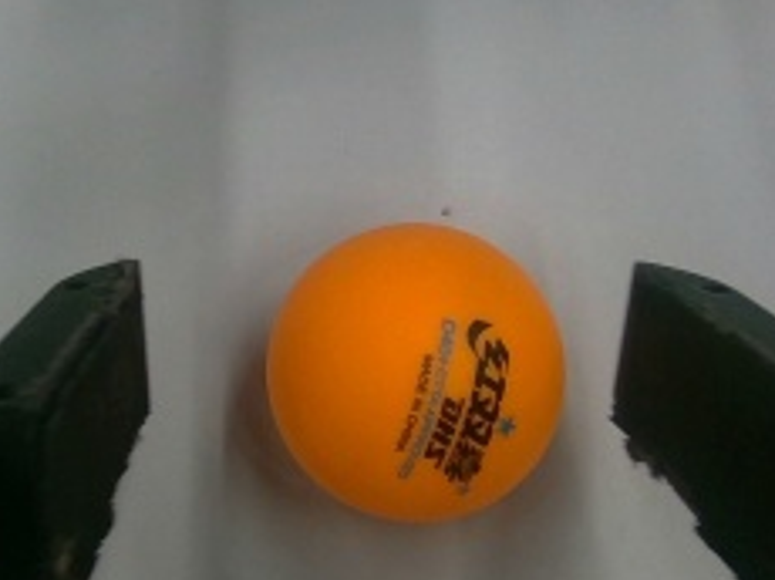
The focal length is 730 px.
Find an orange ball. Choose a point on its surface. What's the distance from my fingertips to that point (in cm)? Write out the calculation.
Where the fingertips would meet: pixel (382, 312), depth: about 11.4 cm
Orange ball: pixel (416, 345), depth: about 8.4 cm
Forward = object depth - fingertip depth = 8.4 - 11.4 = -3.0 cm
Right of the fingertips: about 0.1 cm
Down from the fingertips: about 0.2 cm
Total distance = sqrt(forward^2 + right^2 + down^2) = sqrt((-3.0)^2 + 0.1^2 + 0.2^2) = 3.0 cm
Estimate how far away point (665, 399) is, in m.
0.085
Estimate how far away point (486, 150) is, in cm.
13.3
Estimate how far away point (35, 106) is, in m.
0.139
